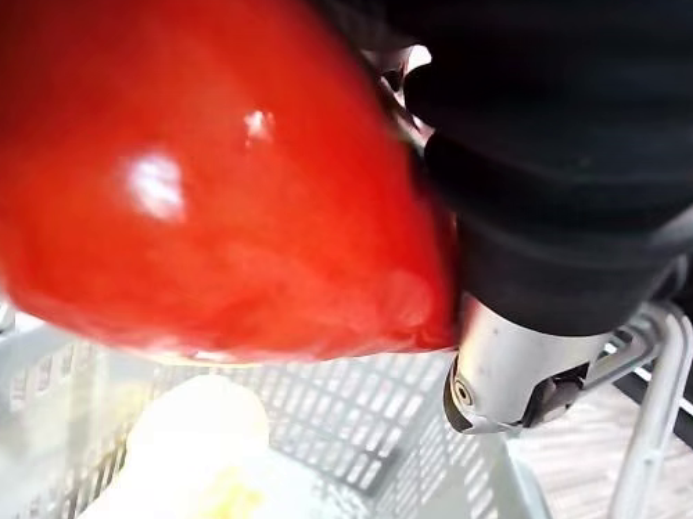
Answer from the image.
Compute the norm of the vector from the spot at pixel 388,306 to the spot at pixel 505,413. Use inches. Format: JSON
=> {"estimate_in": 2.0}
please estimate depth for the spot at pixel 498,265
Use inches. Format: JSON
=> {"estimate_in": 2.7}
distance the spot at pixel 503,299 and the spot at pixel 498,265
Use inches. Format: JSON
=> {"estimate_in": 0.3}
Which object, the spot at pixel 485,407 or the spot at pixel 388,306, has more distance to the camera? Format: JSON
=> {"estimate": "spot at pixel 485,407"}
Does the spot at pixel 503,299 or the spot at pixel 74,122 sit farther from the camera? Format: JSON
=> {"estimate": "spot at pixel 503,299"}
